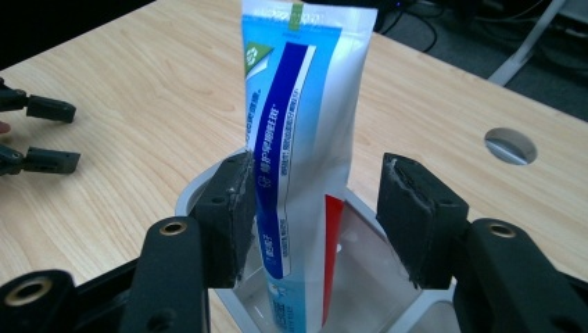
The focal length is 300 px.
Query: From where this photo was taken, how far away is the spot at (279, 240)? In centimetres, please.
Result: About 12.7 cm.
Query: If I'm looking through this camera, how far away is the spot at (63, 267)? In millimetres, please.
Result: Roughly 245 mm.
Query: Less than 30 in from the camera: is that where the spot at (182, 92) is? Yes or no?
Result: Yes.
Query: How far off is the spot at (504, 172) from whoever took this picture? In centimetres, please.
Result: Close to 28.7 cm.
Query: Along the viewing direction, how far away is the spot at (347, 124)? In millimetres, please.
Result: Somewhere near 100 mm.
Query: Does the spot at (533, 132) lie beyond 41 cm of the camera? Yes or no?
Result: No.
